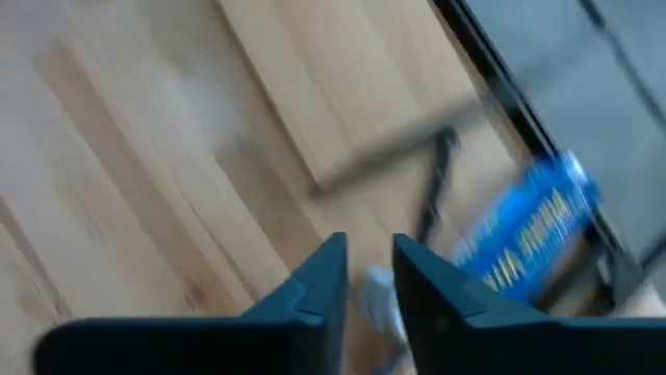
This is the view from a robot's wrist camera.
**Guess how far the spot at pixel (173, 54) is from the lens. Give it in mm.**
332 mm, roughly.

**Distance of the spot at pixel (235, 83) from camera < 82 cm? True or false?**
true

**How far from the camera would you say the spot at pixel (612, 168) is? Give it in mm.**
The depth is 1460 mm.

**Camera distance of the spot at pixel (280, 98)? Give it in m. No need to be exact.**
The camera is 0.35 m from the spot at pixel (280, 98).

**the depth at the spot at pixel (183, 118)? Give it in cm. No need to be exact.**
That's 33 cm.

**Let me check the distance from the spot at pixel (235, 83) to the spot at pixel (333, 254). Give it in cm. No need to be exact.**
Looks like 30 cm.

